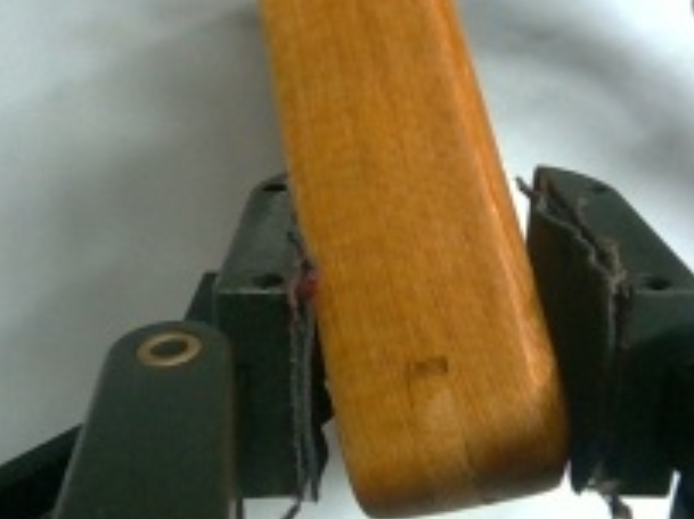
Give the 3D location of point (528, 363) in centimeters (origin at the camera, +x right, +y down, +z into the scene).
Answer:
(2.0, 1.1, 8.0)

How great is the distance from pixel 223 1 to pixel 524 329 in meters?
0.169

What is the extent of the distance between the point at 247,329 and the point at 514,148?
18.0 centimetres

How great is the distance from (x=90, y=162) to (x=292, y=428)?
11.6 centimetres

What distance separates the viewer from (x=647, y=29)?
0.317m

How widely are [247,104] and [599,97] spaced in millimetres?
145

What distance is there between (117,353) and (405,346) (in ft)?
0.099

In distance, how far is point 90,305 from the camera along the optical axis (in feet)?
0.522

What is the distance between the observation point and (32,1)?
0.620 ft

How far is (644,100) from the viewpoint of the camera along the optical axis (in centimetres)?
28.7

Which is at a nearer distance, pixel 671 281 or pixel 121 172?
pixel 671 281

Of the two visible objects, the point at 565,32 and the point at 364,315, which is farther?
the point at 565,32

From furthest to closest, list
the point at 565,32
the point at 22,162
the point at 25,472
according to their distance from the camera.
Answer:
the point at 565,32
the point at 22,162
the point at 25,472

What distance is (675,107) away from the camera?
0.295 m

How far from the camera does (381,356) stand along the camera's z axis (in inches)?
3.26

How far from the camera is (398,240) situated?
85 mm

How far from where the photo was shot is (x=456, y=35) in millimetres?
90

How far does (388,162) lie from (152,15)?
142 mm

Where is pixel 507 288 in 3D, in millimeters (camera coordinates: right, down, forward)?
(18, 3, 82)

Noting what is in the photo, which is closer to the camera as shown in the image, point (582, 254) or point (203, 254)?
point (582, 254)

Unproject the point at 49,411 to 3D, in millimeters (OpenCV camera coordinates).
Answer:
(-57, 29, 146)

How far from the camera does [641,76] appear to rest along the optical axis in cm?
29.6

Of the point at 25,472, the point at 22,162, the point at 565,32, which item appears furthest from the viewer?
the point at 565,32
